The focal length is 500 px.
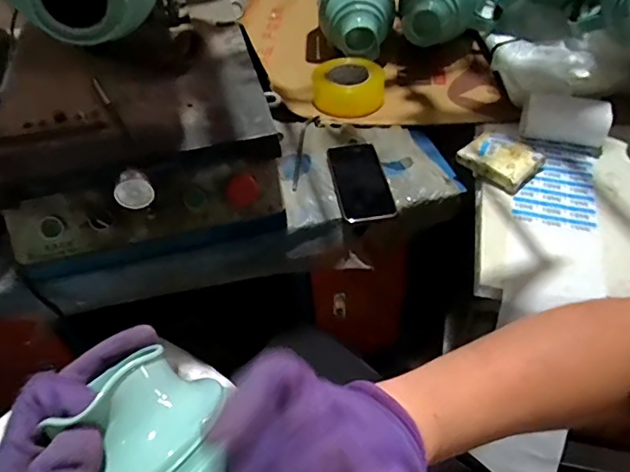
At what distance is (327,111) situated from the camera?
0.922 m

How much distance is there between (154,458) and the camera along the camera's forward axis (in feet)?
0.848

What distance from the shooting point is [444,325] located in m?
1.080

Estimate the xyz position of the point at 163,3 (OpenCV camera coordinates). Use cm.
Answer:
(-24.6, -37.8, 81.7)

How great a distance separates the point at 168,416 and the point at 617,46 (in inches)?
33.23

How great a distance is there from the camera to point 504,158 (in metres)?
0.734

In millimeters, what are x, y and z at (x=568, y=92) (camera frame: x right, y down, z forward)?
(419, -237, 830)

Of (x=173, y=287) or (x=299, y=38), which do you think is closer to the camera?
(x=173, y=287)

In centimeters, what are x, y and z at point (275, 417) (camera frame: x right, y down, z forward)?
(-1.6, 7.4, 20.5)

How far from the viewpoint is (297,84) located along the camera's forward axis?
92.6 cm

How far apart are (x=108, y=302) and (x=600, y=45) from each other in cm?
86.9

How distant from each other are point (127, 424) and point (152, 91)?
1.751 feet

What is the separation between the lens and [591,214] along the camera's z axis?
0.678 metres

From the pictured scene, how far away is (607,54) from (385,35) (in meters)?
0.378

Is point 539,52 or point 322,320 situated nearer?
point 539,52

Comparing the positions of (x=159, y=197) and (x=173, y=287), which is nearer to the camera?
(x=159, y=197)

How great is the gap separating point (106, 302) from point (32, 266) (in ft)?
0.378

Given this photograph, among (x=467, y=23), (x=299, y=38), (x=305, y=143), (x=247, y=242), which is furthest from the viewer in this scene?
(x=299, y=38)

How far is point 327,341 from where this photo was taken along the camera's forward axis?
0.540m

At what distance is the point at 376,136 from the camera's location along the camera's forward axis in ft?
2.759

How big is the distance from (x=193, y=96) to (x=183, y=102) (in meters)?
0.017

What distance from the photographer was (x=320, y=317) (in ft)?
3.955

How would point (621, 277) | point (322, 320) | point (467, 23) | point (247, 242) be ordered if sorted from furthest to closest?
1. point (322, 320)
2. point (467, 23)
3. point (247, 242)
4. point (621, 277)
